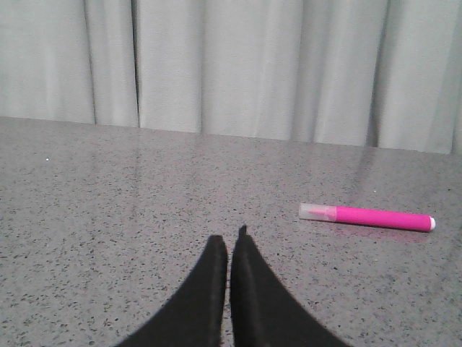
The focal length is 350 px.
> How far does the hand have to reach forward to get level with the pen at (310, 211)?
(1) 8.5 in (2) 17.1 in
(1) 8.5 in
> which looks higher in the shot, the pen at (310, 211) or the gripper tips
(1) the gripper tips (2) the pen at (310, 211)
(2) the pen at (310, 211)
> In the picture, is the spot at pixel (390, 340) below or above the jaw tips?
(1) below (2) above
(1) below
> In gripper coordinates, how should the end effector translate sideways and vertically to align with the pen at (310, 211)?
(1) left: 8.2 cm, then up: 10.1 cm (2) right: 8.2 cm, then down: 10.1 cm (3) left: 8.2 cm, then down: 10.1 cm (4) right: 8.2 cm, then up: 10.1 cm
(2) right: 8.2 cm, then down: 10.1 cm
